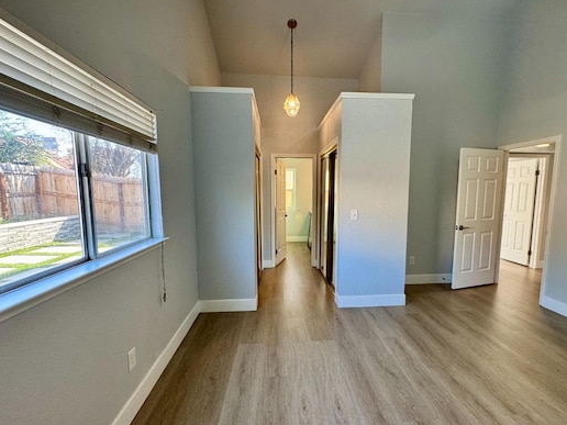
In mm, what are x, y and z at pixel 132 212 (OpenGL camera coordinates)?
(-1000, -7, -1875)

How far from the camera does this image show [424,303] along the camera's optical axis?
10.4 ft

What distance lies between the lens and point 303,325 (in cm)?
269

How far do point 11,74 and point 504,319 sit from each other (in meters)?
4.07

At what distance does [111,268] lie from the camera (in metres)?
1.44

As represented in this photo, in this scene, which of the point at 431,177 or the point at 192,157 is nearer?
the point at 192,157

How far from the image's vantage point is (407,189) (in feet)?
9.96

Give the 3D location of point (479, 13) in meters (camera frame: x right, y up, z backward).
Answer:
(2.68, 2.69, -3.61)

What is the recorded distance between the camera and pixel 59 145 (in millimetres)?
1276

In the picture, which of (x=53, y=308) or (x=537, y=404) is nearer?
(x=53, y=308)

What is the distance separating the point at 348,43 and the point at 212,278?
3862 mm

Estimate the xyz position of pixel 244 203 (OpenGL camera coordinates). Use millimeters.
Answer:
(-407, 86, -2964)

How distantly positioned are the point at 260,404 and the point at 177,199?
68.7 inches

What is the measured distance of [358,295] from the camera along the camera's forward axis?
10.2 ft

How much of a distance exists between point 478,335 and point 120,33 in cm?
362

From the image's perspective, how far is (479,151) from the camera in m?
3.61

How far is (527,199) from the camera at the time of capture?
4.74 metres

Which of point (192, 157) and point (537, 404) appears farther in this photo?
point (192, 157)

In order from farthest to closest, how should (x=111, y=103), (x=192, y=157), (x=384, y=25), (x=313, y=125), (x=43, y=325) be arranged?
(x=313, y=125) → (x=384, y=25) → (x=192, y=157) → (x=111, y=103) → (x=43, y=325)

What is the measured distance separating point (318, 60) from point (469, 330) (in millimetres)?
4276

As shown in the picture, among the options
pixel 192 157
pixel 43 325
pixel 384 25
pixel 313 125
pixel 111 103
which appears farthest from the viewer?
pixel 313 125

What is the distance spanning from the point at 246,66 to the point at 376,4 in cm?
214

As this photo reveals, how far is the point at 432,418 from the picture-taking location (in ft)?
4.93
